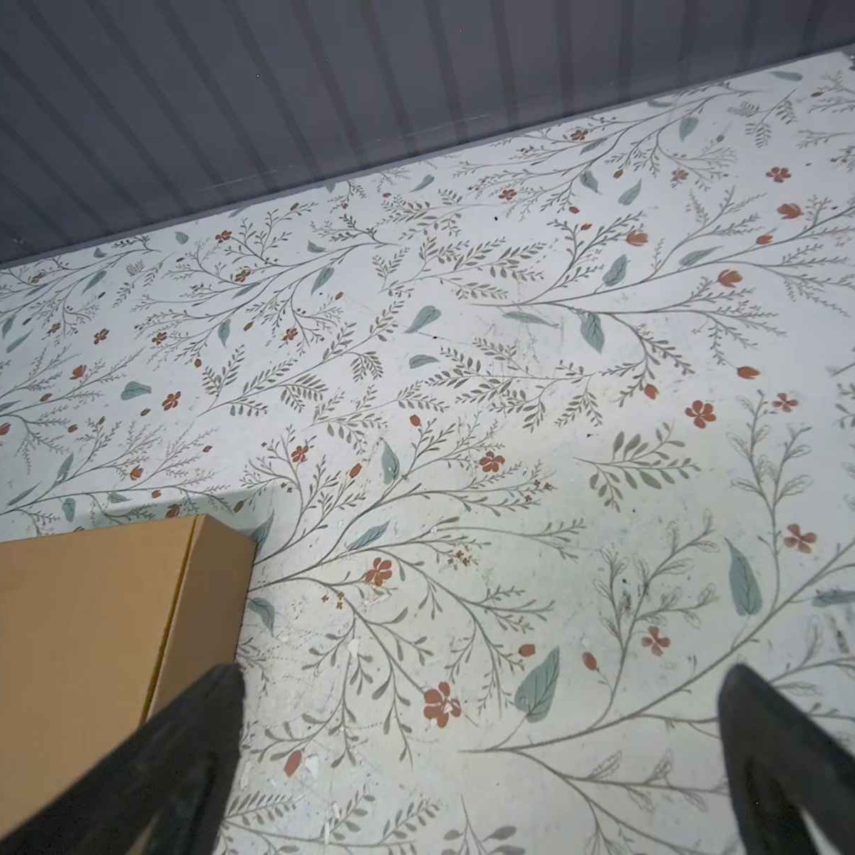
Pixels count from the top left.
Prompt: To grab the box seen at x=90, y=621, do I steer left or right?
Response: Pretty sure it's left.

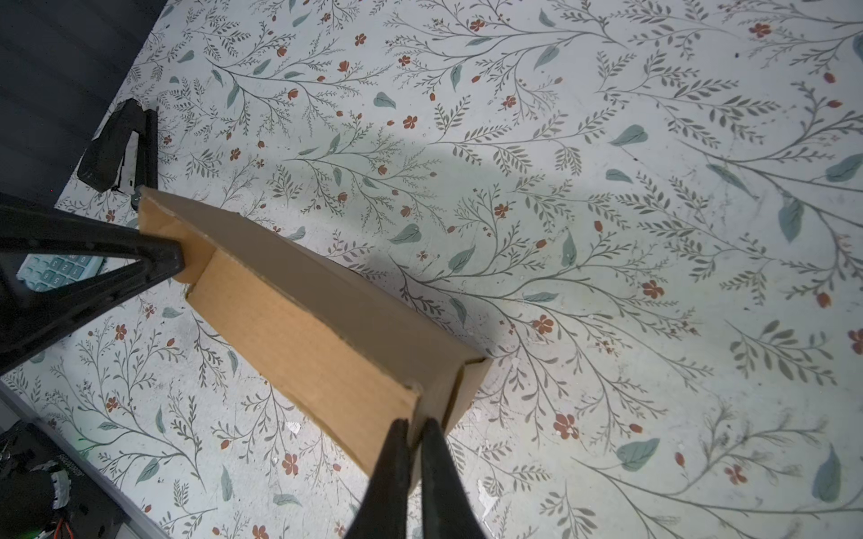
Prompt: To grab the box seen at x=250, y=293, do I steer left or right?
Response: Pretty sure it's left.

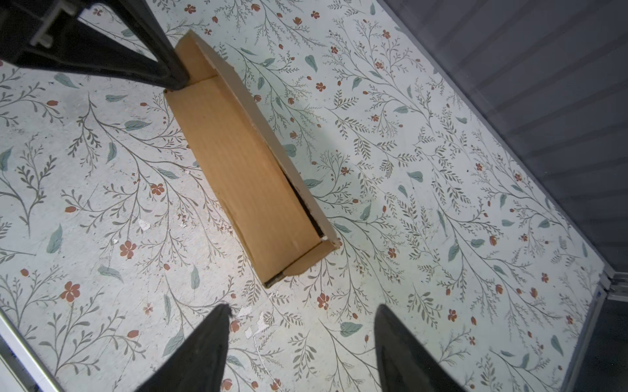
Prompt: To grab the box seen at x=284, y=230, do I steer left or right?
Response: Pretty sure it's left.

